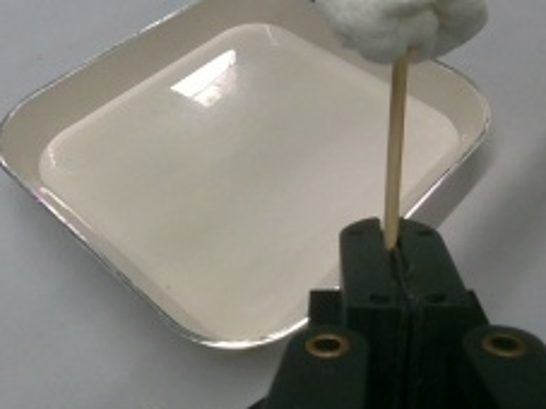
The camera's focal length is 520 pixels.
How far off is the point at x=138, y=400 from whoever took this picture?
=> 16.0 centimeters
At what distance from the camera does the point at x=369, y=164 appear?
=> 20.8 centimeters
the depth at the point at x=32, y=13?
=> 29.5 centimeters
What is the distance between the camera and the point at x=164, y=200?
=> 20.5 centimeters
If you measured straight from the point at x=164, y=200 to the point at x=215, y=174 with a ruler, what would you get?
=> 2.2 centimeters
Length of the straight line joining the point at x=32, y=13 and the point at x=525, y=140?
=> 25.7 centimeters
How much is the distance from the point at x=155, y=359 to the point at x=369, y=164?
=> 10.8 centimeters
